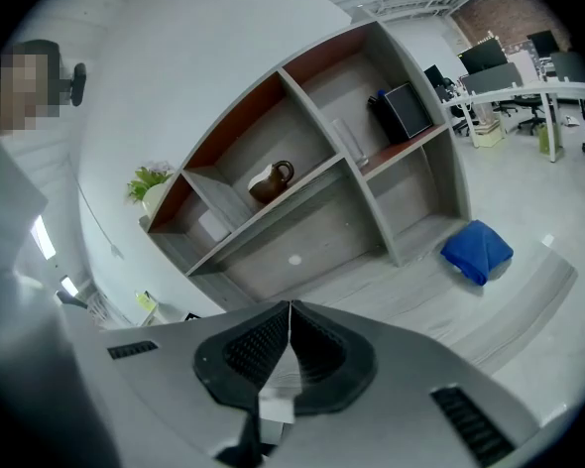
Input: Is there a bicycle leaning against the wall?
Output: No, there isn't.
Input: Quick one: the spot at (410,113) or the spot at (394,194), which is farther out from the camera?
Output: the spot at (394,194)
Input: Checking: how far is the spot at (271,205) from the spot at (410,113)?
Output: 15.3 in
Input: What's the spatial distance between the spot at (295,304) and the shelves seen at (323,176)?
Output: 14.1 in
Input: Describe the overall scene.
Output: A gripper with dark jaws points towards a grey shelving unit that holds a brown and cream jug and a dark box-like object, with a green plant at one end. A crumpled blue cloth lies on the pale surface in front of the shelves. Desks, monitors and office chairs are in the background, near a brick wall.
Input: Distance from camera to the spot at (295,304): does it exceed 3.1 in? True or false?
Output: true
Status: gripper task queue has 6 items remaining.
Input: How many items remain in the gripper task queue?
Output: 6 items
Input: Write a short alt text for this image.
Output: Tilted wrist-camera view of a gripper in front of a grey shelving unit in a bright office.
